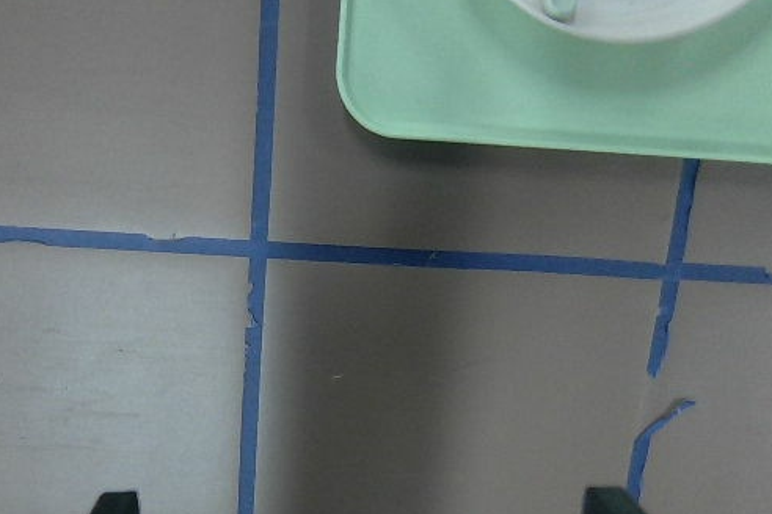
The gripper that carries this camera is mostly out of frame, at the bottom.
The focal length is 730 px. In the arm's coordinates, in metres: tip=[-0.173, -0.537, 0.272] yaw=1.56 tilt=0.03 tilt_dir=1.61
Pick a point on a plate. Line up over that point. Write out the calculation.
Plate: at (633, 0)
Going straight down, the gripper lands at: (324, 302)
Offset right in the picture ≈ 0.164 m
Offset up in the picture ≈ 0.160 m
Picture right, in the arm's axes = (cos(yaw), sin(yaw)) = (cos(1.56), sin(1.56)) = (0.011, 1.000)
Picture up, in the arm's axes = (-sin(yaw), cos(yaw)) = (-1.000, 0.011)
Move = offset right × picture right + offset up × picture up = 0.164 × (0.011, 1.000) + 0.160 × (-1.000, 0.011) = (-0.158, 0.166) m
Target = tip + move = (-0.173, -0.537) + (-0.158, 0.166) = (-0.331, -0.371) m
Length of the move = √((-0.158)² + 0.166²) = 0.229 m
Lined up already (within 0.02 m)? 0.229 ≥ 0.02, so no
